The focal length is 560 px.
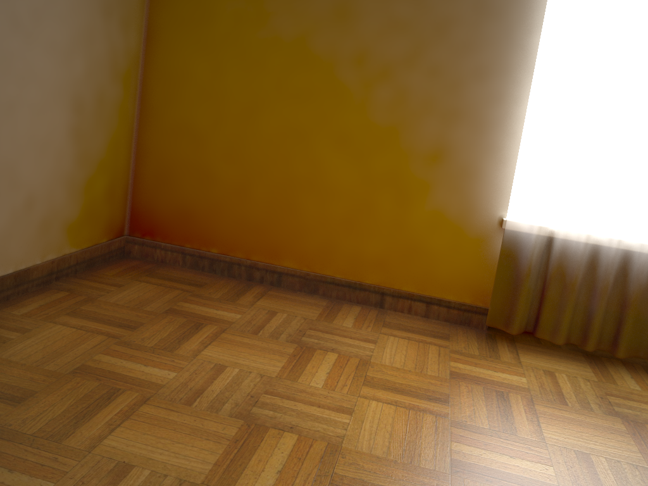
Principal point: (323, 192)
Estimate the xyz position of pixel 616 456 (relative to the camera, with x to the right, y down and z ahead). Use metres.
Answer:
(0.79, 0.71, 1.51)

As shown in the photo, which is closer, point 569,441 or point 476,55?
point 569,441

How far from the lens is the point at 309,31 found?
236 cm

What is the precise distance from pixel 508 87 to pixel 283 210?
3.50 feet

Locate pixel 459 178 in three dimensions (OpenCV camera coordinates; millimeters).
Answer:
(554, -57, 2292)

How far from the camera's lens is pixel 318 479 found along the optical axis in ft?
4.07

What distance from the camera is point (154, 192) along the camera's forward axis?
2600 mm

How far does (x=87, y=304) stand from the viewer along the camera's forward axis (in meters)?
2.02

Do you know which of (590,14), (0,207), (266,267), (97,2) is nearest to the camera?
(0,207)

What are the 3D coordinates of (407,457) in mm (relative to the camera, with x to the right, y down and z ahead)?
(204, 649, 1371)

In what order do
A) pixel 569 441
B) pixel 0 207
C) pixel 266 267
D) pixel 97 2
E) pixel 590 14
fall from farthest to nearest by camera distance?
1. pixel 266 267
2. pixel 97 2
3. pixel 590 14
4. pixel 0 207
5. pixel 569 441

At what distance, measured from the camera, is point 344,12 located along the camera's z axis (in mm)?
2320

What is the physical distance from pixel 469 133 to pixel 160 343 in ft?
4.63

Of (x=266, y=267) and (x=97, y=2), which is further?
(x=266, y=267)

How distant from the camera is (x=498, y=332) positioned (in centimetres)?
233

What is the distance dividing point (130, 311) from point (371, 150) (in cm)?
114

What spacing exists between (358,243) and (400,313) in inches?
13.7

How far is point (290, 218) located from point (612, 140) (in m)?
1.32

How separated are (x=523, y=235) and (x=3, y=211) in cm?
188

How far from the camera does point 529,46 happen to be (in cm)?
218

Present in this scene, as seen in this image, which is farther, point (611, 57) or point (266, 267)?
point (266, 267)

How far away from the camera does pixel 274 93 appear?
2.42 meters

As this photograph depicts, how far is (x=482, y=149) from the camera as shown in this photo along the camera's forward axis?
2259 millimetres
